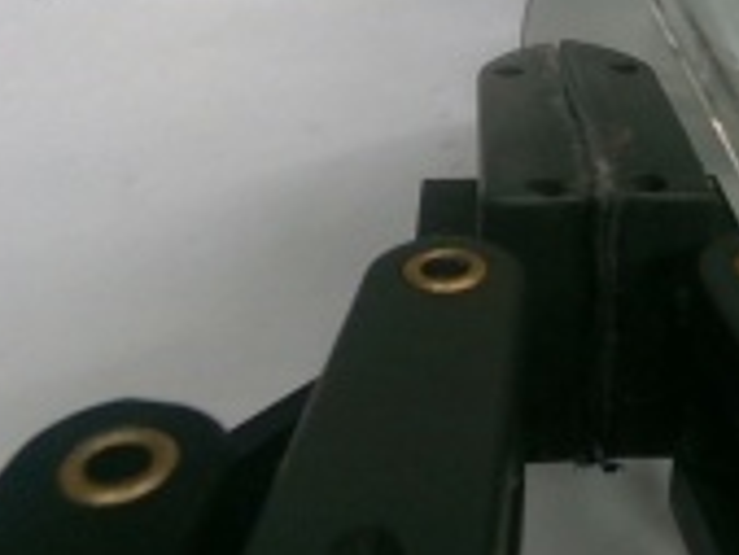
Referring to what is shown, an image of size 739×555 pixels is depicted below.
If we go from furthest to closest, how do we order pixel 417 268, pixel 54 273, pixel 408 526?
pixel 54 273
pixel 417 268
pixel 408 526

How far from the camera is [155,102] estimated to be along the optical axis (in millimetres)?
130

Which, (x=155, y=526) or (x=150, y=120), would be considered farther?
(x=150, y=120)

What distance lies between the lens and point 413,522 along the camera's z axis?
0.181 ft

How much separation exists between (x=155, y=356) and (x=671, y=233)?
64mm

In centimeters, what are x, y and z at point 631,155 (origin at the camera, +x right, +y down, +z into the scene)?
(2.5, -1.2, 8.8)

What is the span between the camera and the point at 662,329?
83mm

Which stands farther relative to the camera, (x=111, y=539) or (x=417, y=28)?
(x=417, y=28)

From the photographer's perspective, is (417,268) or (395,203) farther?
(395,203)

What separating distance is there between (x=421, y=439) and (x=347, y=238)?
65 mm

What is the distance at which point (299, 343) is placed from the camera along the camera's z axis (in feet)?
0.389

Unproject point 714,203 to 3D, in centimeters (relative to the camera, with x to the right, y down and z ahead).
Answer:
(3.1, -0.7, 8.1)

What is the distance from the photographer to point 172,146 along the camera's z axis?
0.128 m

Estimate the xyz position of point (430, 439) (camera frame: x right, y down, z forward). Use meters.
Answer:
(0.004, 0.010, 0.061)

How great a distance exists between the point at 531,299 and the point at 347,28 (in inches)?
2.65

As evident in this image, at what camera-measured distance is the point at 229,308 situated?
120mm

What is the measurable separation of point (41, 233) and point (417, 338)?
0.068 meters

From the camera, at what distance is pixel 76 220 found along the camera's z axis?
123 mm

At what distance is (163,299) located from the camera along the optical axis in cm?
12.0

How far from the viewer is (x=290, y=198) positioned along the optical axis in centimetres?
12.6

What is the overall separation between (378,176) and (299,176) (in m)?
0.010

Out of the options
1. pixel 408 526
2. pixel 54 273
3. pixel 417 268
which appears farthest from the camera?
pixel 54 273
